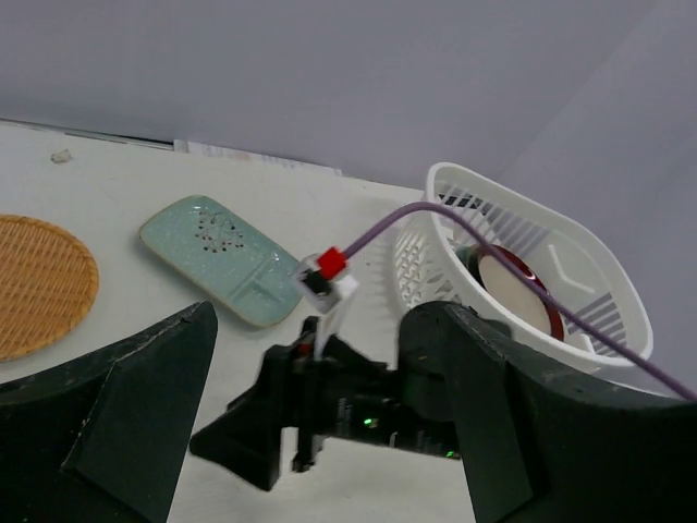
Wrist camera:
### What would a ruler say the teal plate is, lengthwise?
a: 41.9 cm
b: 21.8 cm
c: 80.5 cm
b

